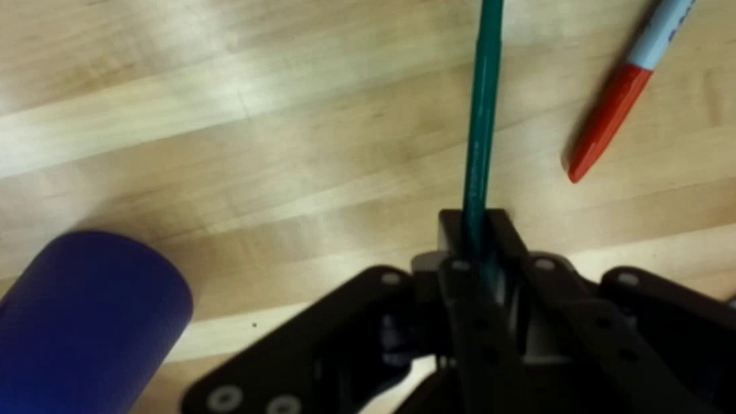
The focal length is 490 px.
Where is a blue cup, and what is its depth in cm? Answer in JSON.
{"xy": [80, 330], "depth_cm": 19.9}
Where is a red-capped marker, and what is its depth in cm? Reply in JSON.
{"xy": [610, 122], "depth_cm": 18.9}
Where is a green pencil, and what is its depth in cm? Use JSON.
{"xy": [484, 102], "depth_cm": 15.0}
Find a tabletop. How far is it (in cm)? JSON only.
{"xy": [260, 102], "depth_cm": 20.3}
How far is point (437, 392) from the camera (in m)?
0.09
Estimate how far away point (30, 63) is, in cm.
19.9
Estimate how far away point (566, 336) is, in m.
0.10
